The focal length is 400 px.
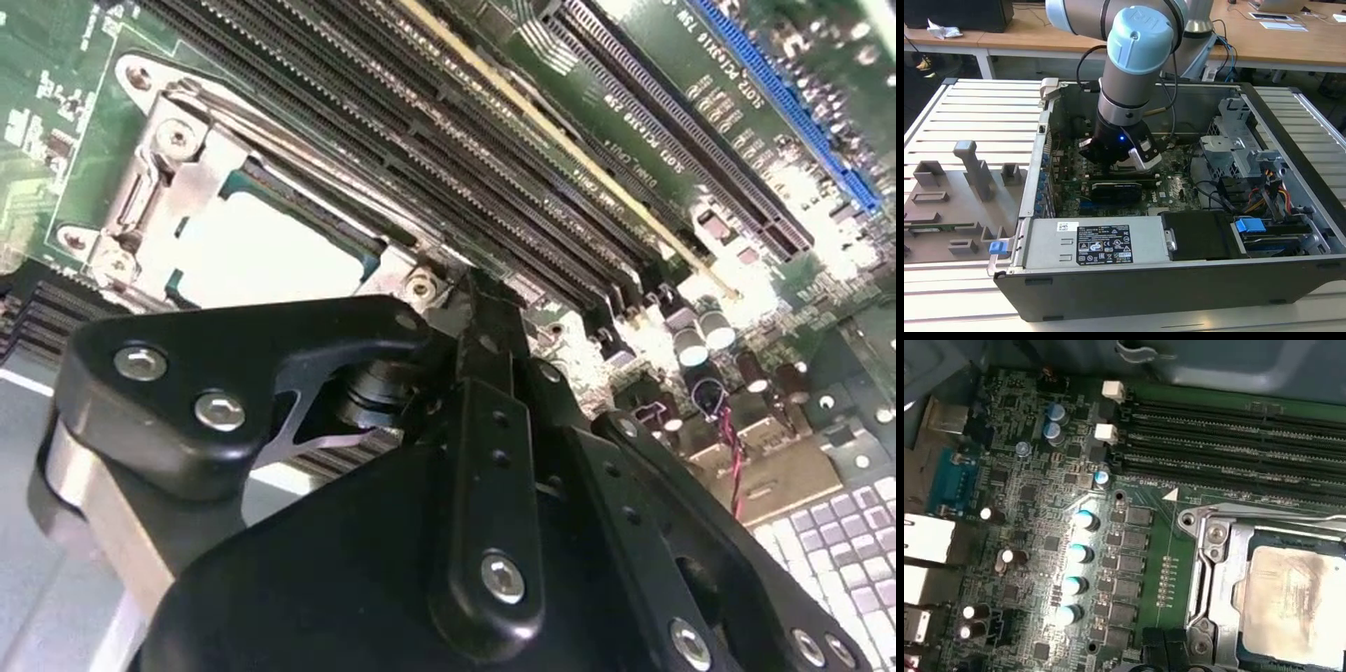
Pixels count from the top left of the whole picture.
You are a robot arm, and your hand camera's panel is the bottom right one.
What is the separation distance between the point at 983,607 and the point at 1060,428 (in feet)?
0.280

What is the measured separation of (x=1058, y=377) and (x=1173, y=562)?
105mm

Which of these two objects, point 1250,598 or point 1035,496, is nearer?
point 1250,598

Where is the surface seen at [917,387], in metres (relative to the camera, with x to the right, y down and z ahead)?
(-0.074, -0.042, 0.141)

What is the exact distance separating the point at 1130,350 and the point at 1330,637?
141mm

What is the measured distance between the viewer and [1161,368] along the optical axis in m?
0.182

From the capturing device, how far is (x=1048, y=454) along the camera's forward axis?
0.188 m

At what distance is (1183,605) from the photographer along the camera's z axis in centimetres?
16.9

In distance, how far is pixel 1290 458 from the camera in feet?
0.564

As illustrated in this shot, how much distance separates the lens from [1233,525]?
166 mm

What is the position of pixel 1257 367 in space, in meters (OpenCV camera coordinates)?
(0.057, -0.059, 0.166)

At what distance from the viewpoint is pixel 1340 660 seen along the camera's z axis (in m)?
0.151

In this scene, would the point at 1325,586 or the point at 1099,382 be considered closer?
the point at 1325,586

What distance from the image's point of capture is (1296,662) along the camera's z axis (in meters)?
0.153

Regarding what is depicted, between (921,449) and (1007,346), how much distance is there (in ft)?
0.190

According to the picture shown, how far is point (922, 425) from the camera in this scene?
0.543 ft

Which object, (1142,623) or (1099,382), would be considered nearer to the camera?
(1142,623)
